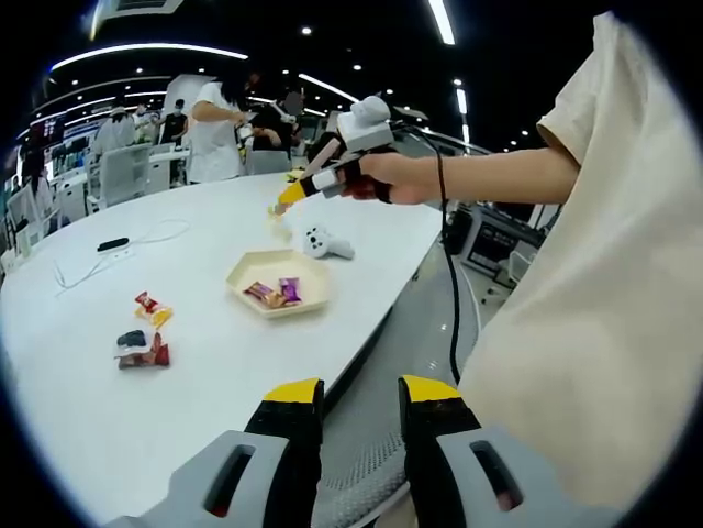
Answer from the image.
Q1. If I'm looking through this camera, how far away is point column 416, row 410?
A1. 3.0 inches.

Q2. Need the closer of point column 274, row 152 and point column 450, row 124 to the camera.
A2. Point column 274, row 152.

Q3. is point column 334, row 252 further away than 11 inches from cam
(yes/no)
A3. Yes.

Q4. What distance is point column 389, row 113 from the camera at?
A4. 10.4 inches.

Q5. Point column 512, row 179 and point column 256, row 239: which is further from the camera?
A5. Point column 256, row 239.

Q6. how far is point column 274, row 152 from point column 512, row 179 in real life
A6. 69.0 inches.

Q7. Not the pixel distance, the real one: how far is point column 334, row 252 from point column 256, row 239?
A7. 8.8 inches.

